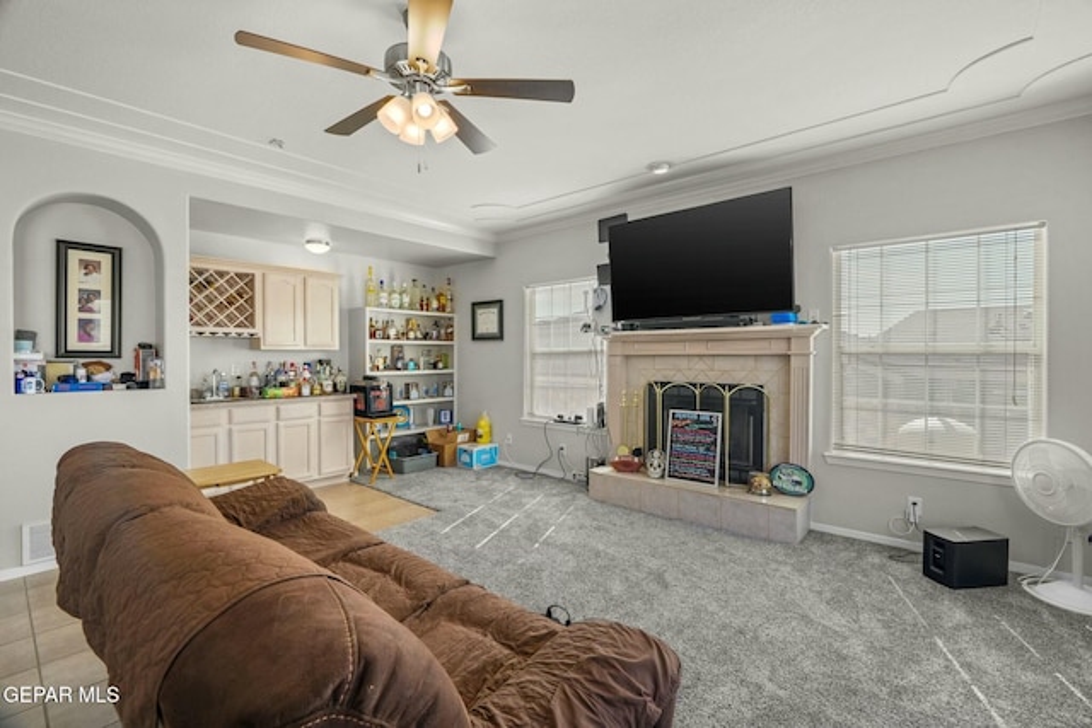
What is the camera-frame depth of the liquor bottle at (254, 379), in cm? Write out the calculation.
Edges: (251, 362), (254, 398)
Physical span parallel to the image plane ≈ 35.7 cm
Apparent span = √((254 − 251)² + (398 − 362)²) = 36 px
Focal length ≈ 490 px
Distance from the camera = focal length × physical span / apparent span = 490 × 35.7 / 36 = 485.9 cm
